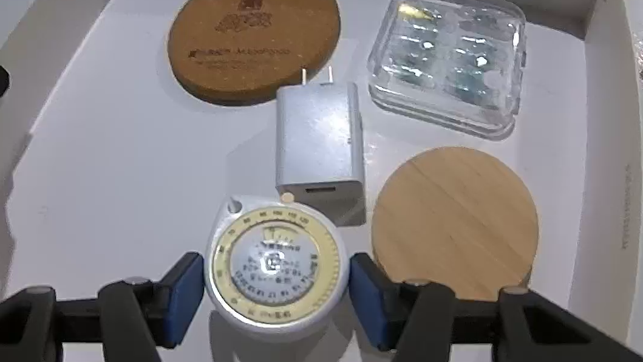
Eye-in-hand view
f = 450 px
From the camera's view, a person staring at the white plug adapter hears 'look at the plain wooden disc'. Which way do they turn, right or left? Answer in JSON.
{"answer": "right"}
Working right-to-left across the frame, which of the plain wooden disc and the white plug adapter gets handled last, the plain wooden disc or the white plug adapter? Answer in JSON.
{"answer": "the white plug adapter"}
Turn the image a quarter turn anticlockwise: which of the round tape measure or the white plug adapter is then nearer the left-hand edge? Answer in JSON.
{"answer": "the white plug adapter"}
